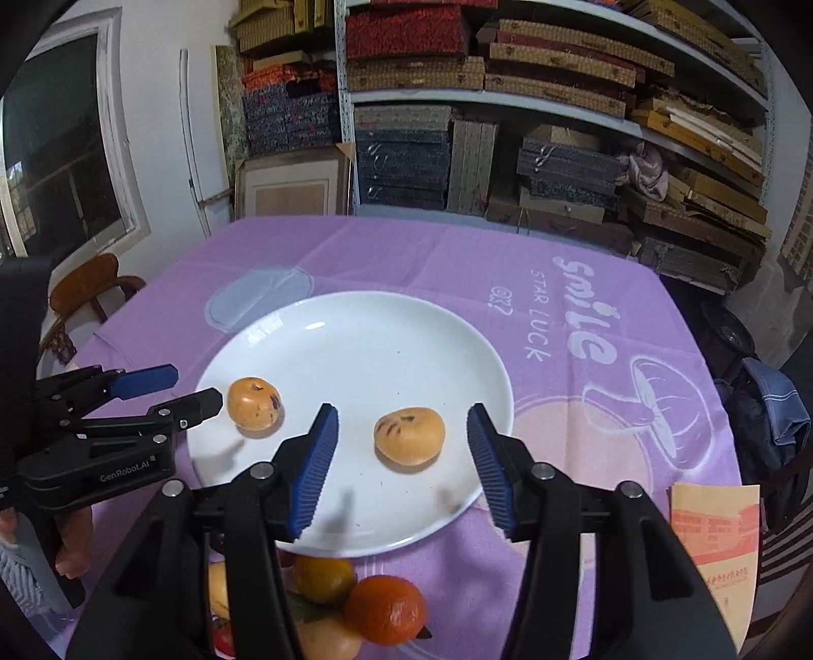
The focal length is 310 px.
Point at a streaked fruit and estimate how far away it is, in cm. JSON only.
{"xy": [409, 435], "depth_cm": 18.7}
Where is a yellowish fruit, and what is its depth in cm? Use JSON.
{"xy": [324, 579], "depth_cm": 12.8}
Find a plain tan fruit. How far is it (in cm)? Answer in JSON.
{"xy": [253, 404], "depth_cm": 21.0}
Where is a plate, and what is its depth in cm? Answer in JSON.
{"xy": [381, 330], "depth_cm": 31.4}
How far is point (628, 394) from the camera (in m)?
0.254
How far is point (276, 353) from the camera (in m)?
0.292
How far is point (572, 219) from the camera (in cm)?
101.8
